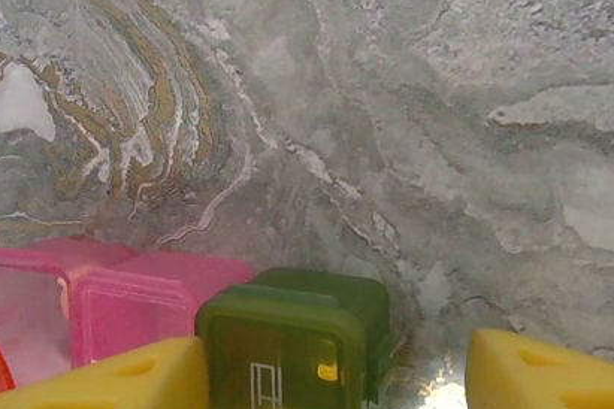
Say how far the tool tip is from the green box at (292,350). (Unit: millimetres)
9
